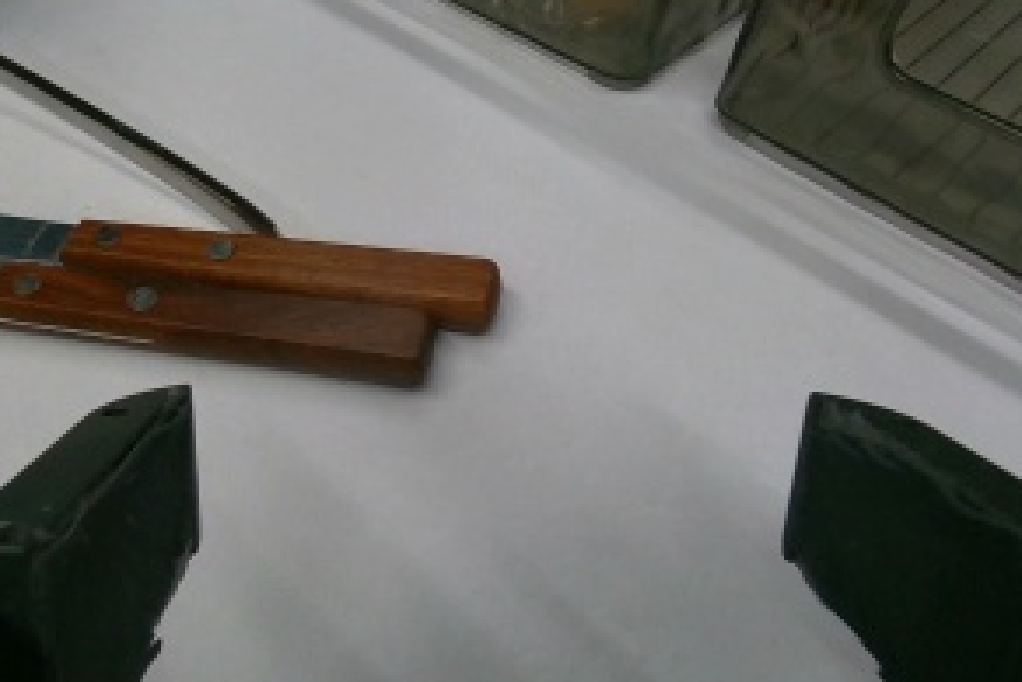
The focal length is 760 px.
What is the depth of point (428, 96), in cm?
21.7
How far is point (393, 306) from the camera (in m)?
0.160
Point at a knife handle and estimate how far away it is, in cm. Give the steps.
Pixel: (446, 285)
Endpoints: (79, 230), (497, 298)
Span in pixels = sqrt((497 - 79)^2 + (298 - 230)^2) = 423 px
Real span ≈ 9.5 cm
Distance from the camera = focal length * real span / span in pixels = 760 * 9.5 / 423 = 17.1 cm
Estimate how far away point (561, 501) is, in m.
0.141
